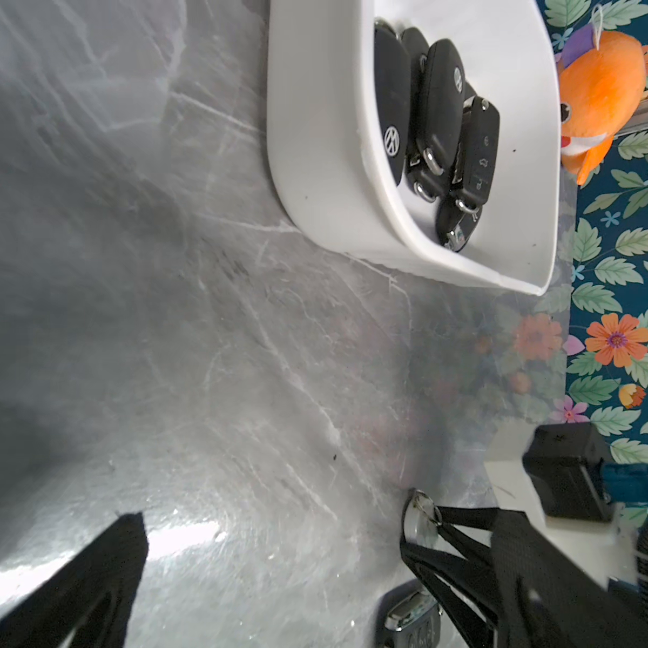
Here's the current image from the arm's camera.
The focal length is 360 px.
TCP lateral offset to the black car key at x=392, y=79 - right: 31 millimeters
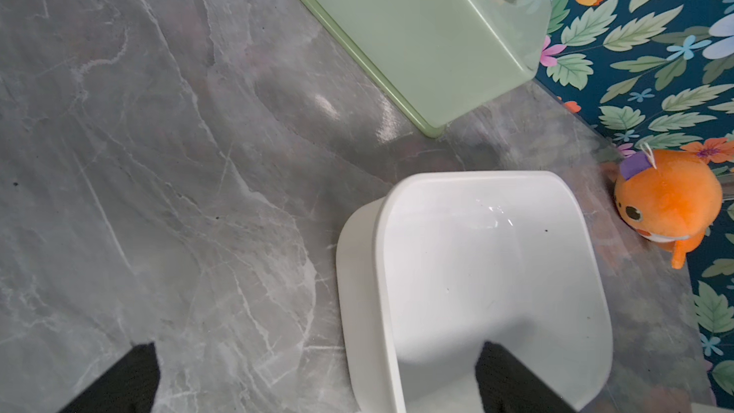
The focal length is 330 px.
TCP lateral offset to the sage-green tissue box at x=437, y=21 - right: 82 millimeters
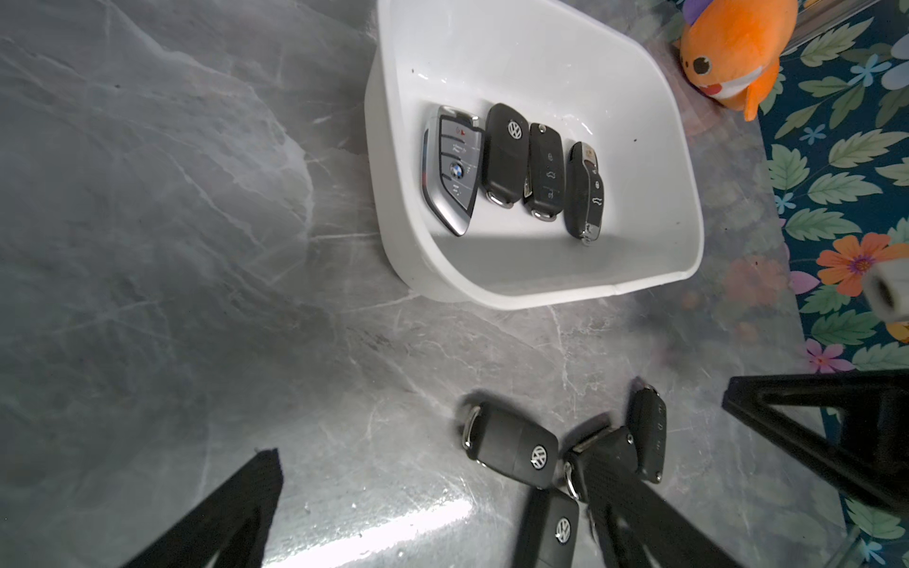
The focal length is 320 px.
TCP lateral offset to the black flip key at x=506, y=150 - right: 45 millimeters
